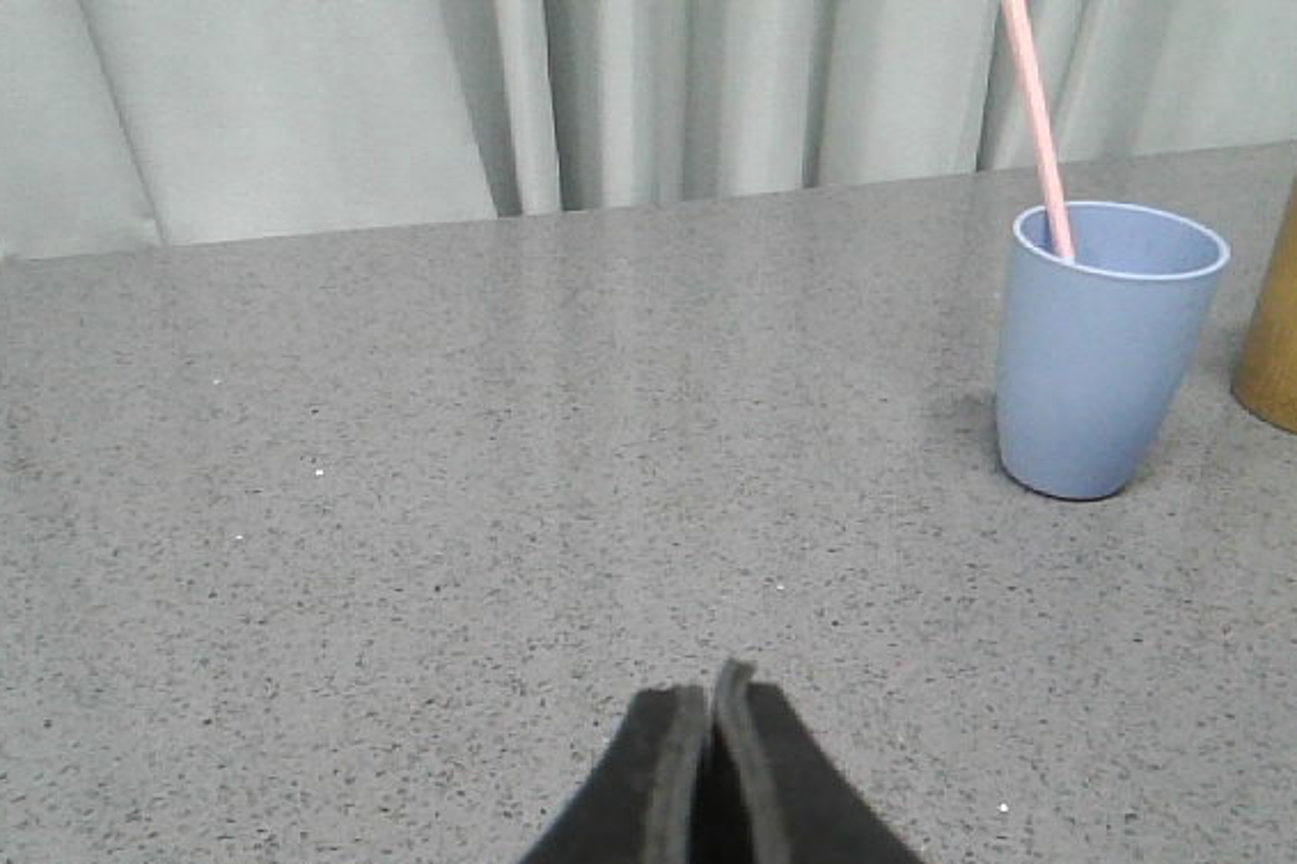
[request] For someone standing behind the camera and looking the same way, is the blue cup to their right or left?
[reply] Right.
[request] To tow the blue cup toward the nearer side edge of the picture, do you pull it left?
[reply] No.
